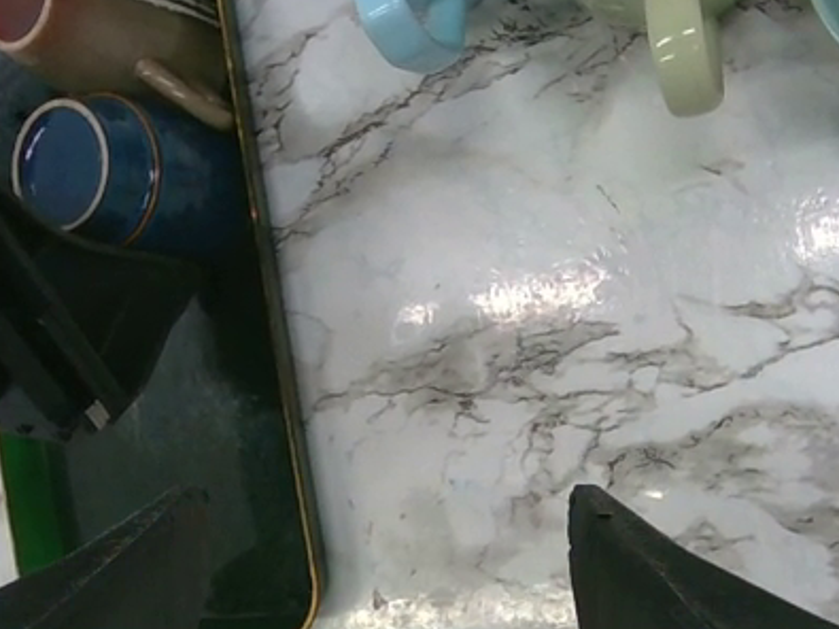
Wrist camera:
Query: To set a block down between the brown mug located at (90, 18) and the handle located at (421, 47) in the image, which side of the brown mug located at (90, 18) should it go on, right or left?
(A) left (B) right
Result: (B) right
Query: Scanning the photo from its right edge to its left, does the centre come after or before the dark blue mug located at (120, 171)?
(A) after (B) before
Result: (B) before
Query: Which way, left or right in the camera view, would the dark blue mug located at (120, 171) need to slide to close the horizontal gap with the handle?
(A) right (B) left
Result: (A) right
